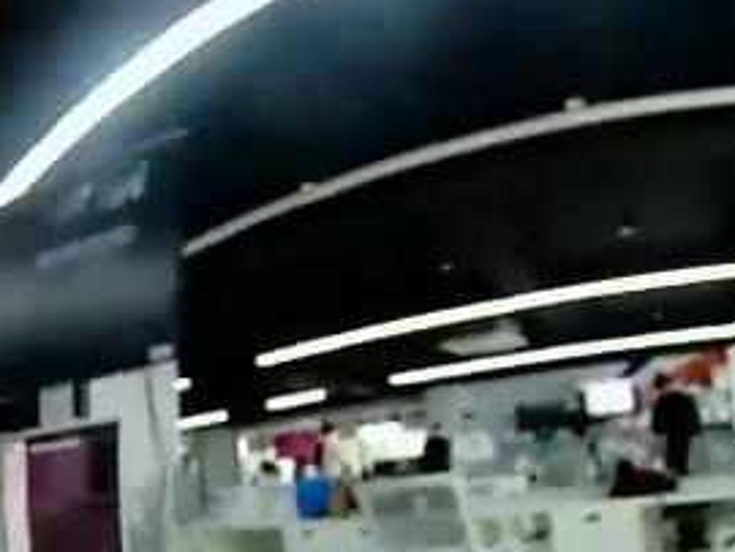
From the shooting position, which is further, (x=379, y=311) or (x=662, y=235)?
(x=379, y=311)

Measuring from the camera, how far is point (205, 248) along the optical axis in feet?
14.699

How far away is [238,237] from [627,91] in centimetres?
288.8

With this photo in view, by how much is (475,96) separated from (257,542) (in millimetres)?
3131

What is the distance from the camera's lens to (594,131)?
3.114 metres

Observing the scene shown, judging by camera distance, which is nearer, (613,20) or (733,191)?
(613,20)

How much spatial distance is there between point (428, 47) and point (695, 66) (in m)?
1.338

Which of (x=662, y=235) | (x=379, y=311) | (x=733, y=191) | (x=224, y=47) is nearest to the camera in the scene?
(x=224, y=47)

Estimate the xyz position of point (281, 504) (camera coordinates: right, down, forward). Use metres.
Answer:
(-0.546, 1.311, 3.213)

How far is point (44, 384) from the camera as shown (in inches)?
29.78

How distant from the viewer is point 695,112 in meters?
2.787

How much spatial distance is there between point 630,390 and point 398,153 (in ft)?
9.709

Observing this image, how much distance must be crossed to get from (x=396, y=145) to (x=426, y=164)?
0.223 metres

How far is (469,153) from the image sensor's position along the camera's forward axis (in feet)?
11.265

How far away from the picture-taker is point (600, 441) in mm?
3283

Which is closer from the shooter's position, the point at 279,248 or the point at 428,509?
the point at 428,509

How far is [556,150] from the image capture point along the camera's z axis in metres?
3.340

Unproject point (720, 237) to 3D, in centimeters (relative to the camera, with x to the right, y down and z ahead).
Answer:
(275.7, -46.2, 404.7)

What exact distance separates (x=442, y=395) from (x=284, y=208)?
8.088ft

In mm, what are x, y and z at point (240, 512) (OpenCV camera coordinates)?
(-844, 1413, 3350)

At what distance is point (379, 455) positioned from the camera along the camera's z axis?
5122 mm

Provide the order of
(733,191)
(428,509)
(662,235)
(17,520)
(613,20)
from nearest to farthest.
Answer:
(17,520)
(428,509)
(613,20)
(733,191)
(662,235)

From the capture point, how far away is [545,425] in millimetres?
4853
